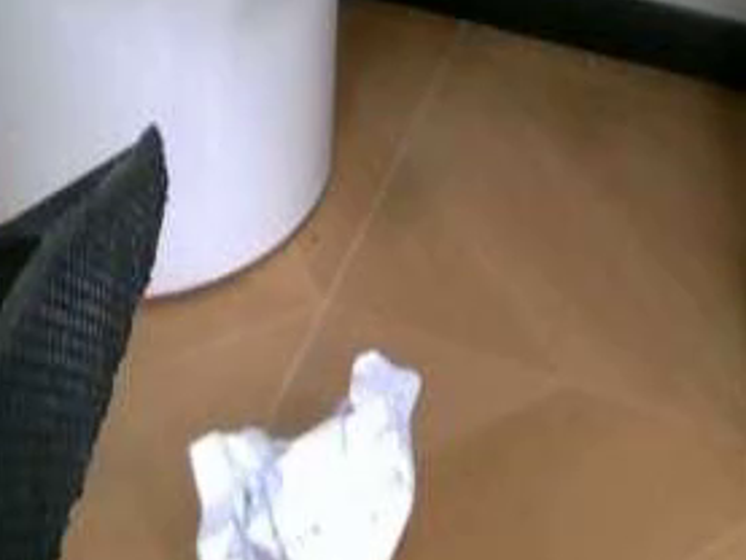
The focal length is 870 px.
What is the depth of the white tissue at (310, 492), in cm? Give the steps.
True size: about 12.4 cm
Edges: (198, 487), (411, 498)
Size in pixels = sqrt((411 - 198)^2 + (498 - 487)^2) = 213 px
Depth = focal length * true size / size in pixels = 870 * 12.4 / 213 = 50.6 cm
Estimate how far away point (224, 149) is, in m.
0.672
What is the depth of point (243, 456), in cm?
51.2
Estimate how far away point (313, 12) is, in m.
0.711
